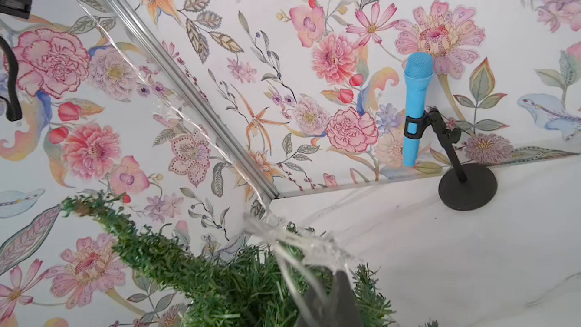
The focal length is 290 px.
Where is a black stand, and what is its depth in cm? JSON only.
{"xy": [469, 181], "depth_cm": 59.5}
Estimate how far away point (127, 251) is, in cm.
20.4
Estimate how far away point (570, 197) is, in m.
0.479
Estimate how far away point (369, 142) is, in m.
0.745
